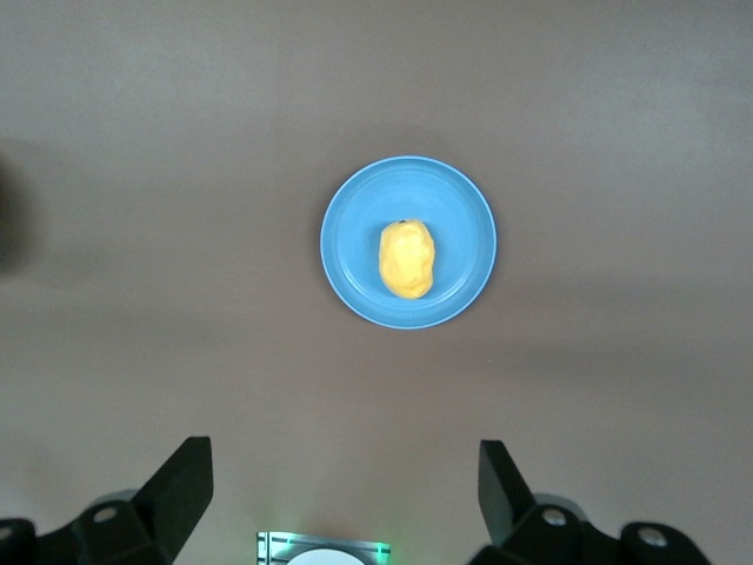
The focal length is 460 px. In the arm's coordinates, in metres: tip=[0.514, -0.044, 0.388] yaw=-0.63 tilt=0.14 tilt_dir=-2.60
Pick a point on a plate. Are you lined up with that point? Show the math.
Plate: pixel (406, 187)
Going straight down, the gripper lands at: (383, 262)
Gap right in the image ≈ 0.026 m
Gap up in the image ≈ 0.078 m
Image right, in the arm's axes = (cos(yaw), sin(yaw)) = (cos(-0.63), sin(-0.63)) = (0.808, -0.589)
Image up, in the arm's axes = (-sin(yaw), cos(yaw)) = (0.589, 0.808)
Move = gap right × image right + gap up × image up = 0.026 × (0.808, -0.589) + 0.078 × (0.589, 0.808) = (0.067, 0.048) m
Target = tip + move = (0.514, -0.044) + (0.067, 0.048) = (0.581, 0.004) m
Length of the move = √(0.067² + 0.048²) = 0.082 m
Lined up (within 0.02 m)? 0.082 ≥ 0.02, so no
